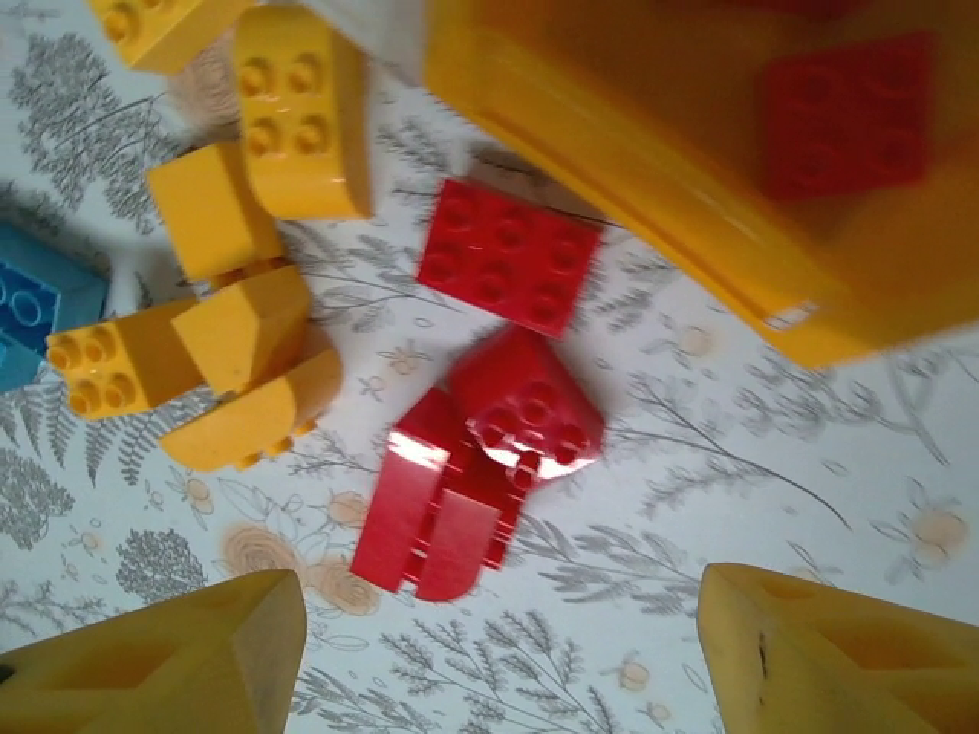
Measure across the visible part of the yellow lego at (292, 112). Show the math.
Real size ~ 3.5 cm
Endpoints: (243, 115), (365, 109)
Size in the image = sqrt((365 - 243)**2 + (115 - 109)**2) = 122 px
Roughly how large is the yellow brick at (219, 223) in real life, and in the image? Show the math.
Real size ~ 3.8 cm
Endpoints: (191, 153), (237, 268)
Size in the image = sqrt((237 - 191)**2 + (268 - 153)**2) = 124 px
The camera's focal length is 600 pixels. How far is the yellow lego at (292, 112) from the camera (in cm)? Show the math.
Distance = focal length * real size / size in the image = 600 * 3.5 / 122 = 17.2 cm
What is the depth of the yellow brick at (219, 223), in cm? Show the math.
Distance = focal length * real size / size in the image = 600 * 3.8 / 124 = 18.4 cm
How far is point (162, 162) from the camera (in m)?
0.209
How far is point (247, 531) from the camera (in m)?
0.256
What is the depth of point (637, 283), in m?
0.179
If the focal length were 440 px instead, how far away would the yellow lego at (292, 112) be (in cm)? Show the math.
Distance = focal length * real size / size in the image = 440 * 3.5 / 122 = 12.6 cm
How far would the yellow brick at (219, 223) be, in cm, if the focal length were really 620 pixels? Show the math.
Distance = focal length * real size / size in the image = 620 * 3.8 / 124 = 19.0 cm
